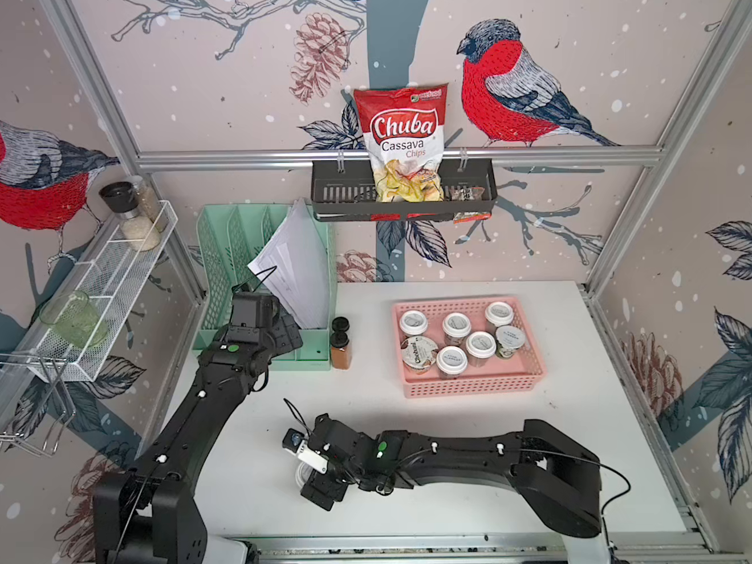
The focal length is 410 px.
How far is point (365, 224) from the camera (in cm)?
114.2
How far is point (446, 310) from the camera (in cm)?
111.5
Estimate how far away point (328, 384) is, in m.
1.052
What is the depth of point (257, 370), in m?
0.614
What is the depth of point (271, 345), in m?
0.720
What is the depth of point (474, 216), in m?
0.901
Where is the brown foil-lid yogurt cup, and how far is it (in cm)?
(418, 353), 101.7 cm
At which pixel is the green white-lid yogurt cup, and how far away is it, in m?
(509, 338), 1.034 m
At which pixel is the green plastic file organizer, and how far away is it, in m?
(230, 238), 1.027 m
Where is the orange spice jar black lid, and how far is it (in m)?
(341, 350), 1.000 m
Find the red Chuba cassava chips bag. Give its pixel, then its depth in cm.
(405, 170), 87.0 cm
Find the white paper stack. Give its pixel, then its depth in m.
(293, 260), 0.972 m
